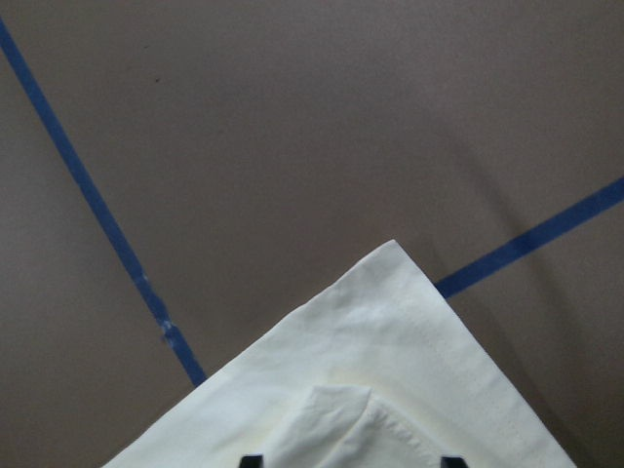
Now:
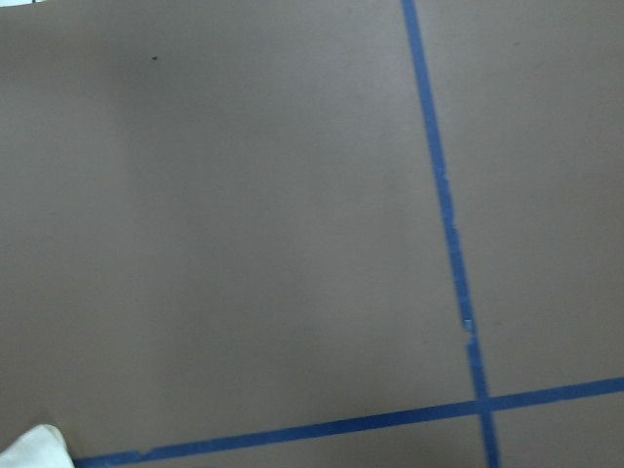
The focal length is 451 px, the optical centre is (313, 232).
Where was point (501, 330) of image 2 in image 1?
out of view
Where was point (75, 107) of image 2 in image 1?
out of view
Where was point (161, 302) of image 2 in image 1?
[351, 88]
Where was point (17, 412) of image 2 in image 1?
[216, 319]
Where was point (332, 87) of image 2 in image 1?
out of view
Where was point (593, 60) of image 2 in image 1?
out of view
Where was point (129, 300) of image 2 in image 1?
[304, 107]
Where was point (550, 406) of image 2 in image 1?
out of view
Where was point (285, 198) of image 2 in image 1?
out of view
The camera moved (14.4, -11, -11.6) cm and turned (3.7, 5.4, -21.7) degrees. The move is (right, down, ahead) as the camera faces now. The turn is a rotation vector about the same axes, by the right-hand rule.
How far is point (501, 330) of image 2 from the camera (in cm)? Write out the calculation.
Same point in image 1: out of view, so can't triangulate
Estimated depth: about 33.3 cm
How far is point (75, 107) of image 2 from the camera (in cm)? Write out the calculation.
Same point in image 1: out of view, so can't triangulate
Estimated depth: about 39.0 cm
